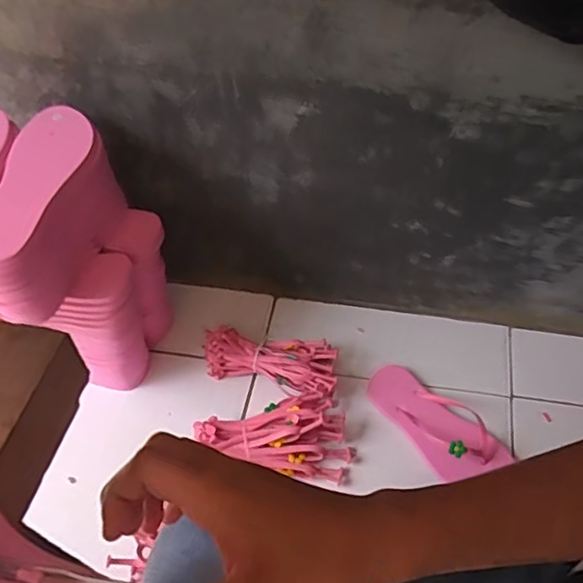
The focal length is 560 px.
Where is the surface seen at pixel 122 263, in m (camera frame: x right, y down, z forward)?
(-0.218, -0.037, 0.752)

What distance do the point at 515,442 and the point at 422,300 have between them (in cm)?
25.8

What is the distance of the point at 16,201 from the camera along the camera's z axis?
2.136 feet

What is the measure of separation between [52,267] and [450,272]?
545 mm

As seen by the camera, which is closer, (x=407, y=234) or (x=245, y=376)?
(x=407, y=234)

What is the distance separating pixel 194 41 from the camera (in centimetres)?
63.9

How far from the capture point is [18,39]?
2.281 feet

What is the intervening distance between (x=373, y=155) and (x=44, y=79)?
16.89 inches

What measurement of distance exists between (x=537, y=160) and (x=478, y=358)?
1.224 feet

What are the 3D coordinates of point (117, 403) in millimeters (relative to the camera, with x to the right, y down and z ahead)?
(-261, 170, 879)

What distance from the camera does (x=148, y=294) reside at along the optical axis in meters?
0.844

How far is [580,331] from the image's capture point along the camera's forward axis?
2.808 feet

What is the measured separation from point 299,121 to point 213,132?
0.122 m

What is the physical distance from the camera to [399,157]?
697mm

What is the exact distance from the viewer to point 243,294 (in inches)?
38.39

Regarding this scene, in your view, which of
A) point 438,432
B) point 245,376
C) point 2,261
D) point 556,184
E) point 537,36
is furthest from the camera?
point 245,376

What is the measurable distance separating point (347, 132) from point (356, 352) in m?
0.368

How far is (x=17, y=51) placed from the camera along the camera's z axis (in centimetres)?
71.0

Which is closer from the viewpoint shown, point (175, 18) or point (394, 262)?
point (175, 18)

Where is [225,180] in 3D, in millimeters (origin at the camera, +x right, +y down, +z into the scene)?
(-91, -158, 800)

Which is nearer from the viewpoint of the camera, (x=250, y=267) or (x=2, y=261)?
(x=2, y=261)

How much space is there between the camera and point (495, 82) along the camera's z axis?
1.897 ft

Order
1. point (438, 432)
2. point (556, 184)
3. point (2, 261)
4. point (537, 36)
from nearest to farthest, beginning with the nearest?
point (537, 36) < point (2, 261) < point (556, 184) < point (438, 432)
